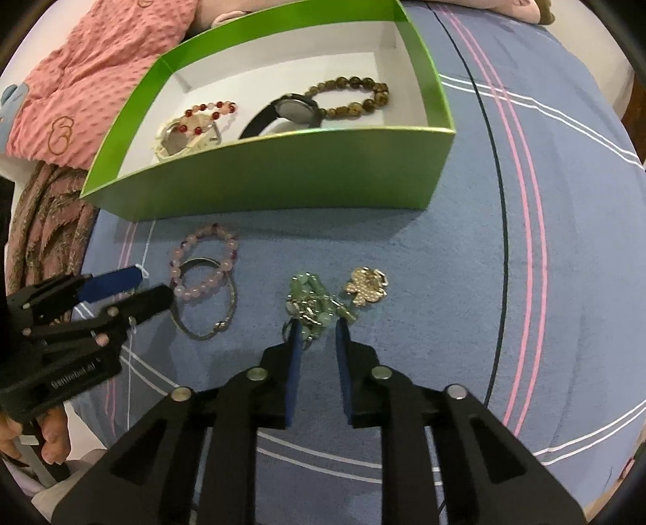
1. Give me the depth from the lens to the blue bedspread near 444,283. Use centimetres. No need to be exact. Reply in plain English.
From the lens, the blue bedspread near 444,283 is about 13 centimetres away.
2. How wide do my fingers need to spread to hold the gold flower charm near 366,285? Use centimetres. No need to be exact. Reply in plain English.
A grasp on the gold flower charm near 366,285 requires a jaw opening of about 2 centimetres.
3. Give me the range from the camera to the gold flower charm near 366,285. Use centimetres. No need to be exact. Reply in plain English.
The gold flower charm near 366,285 has a depth from the camera of 13 centimetres.
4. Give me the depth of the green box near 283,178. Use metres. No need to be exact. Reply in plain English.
From the viewpoint of this photo, the green box near 283,178 is 0.12 metres away.
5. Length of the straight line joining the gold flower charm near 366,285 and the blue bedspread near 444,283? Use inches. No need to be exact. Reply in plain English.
Measured in 3D, the distance from the gold flower charm near 366,285 to the blue bedspread near 444,283 is 2 inches.
